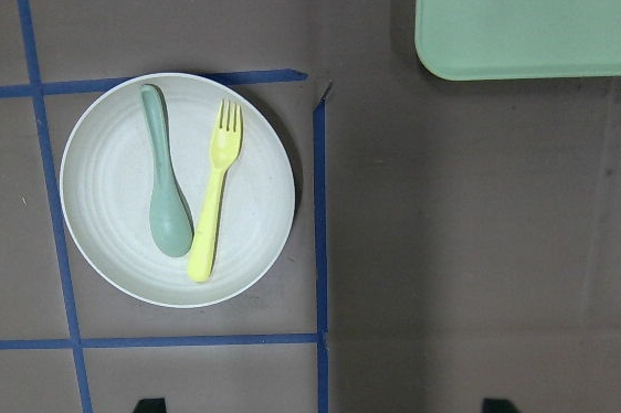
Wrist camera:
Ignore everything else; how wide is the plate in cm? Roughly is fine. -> about 20 centimetres
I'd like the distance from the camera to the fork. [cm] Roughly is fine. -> about 45 centimetres
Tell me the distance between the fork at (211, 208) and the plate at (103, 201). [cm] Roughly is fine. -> about 10 centimetres
